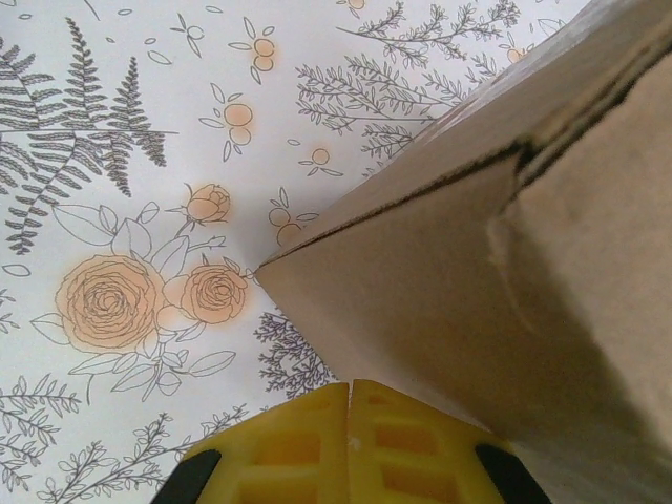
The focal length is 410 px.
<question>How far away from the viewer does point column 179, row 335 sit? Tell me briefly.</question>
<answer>6.9 inches, roughly.</answer>
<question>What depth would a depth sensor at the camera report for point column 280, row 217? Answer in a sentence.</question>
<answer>It's roughly 7.6 inches from the lens.</answer>
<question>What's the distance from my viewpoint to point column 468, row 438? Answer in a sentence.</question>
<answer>Point column 468, row 438 sits about 2.6 inches away.</answer>
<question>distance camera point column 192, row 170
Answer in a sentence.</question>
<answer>The camera is 7.2 inches from point column 192, row 170.</answer>
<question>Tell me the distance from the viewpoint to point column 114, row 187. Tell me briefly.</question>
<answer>6.8 inches or so.</answer>
